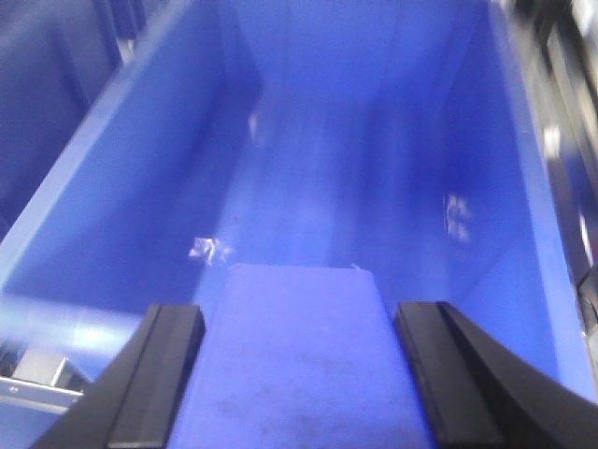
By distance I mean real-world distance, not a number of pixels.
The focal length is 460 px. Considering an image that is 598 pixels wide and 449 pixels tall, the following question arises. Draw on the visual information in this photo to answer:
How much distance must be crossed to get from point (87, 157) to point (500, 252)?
32.1 cm

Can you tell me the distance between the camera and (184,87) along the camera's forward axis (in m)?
0.501

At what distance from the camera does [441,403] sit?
0.251 feet

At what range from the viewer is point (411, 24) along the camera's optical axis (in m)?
0.549

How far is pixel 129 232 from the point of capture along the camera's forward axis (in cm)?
42.1

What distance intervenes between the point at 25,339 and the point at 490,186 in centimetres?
36.7

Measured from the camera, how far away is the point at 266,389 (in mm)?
77

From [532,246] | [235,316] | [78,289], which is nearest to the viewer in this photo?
[235,316]

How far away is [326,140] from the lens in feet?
1.952

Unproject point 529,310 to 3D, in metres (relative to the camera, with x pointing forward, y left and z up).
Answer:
(0.306, -0.150, -0.066)

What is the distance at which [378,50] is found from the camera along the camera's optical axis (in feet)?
1.897

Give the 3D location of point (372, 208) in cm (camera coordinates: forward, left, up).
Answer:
(53.0, -8.3, 0.1)

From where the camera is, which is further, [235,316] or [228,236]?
[228,236]

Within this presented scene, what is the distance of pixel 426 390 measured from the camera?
7.9 cm

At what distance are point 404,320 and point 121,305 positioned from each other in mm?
375

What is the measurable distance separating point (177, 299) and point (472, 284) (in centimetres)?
27.3

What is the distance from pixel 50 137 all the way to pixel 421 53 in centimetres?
44.2

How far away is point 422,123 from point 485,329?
0.326 metres

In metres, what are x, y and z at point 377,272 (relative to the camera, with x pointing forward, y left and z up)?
(0.478, -0.080, -0.066)

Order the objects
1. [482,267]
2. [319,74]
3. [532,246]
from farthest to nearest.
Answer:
[319,74]
[482,267]
[532,246]

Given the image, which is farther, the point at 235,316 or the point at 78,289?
the point at 78,289

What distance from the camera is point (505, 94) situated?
418mm

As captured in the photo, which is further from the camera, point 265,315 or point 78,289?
point 78,289
